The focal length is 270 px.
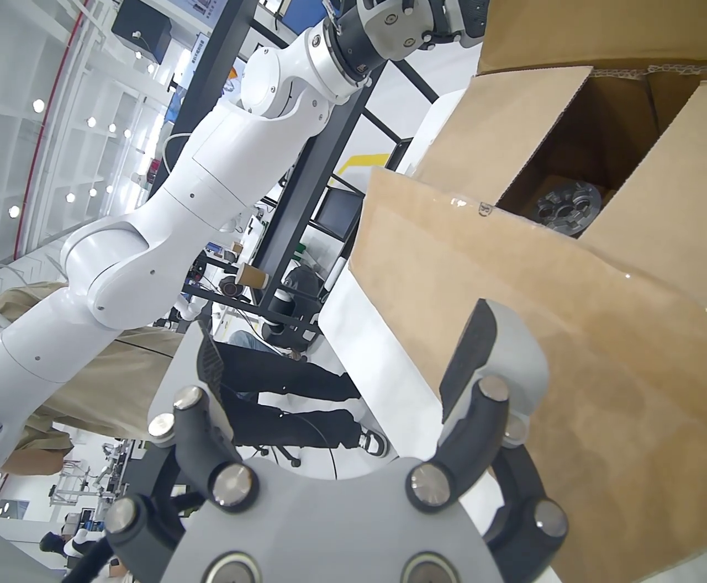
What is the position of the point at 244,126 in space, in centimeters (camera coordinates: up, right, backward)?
(17.8, -10.9, -28.2)

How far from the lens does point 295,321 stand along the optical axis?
0.822 meters

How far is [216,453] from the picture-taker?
0.066 metres

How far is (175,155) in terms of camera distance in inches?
22.30

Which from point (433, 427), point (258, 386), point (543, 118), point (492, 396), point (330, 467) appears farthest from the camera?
point (330, 467)

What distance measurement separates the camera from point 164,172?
0.566 metres

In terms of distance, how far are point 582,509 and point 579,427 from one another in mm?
33

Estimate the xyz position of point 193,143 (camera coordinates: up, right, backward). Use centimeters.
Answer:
(16.4, -16.9, -28.9)

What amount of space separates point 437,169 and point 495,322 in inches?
8.26

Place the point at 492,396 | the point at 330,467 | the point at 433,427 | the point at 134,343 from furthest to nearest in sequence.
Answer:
the point at 330,467 → the point at 134,343 → the point at 433,427 → the point at 492,396

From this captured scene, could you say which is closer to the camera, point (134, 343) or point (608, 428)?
point (608, 428)

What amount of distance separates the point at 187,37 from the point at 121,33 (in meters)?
0.609

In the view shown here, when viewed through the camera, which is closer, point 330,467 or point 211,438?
point 211,438

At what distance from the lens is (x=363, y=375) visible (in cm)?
47.6

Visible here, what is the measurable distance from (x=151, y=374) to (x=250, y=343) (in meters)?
0.581

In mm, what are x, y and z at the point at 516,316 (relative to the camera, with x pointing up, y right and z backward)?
(-9, 58, -88)

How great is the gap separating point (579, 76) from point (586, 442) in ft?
0.718

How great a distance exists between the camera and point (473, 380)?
0.078 meters

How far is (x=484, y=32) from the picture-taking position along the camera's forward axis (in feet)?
0.789

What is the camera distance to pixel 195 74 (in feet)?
1.720

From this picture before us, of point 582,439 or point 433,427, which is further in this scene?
point 433,427

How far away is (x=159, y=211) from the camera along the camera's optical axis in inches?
11.42

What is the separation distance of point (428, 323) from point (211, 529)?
169 millimetres
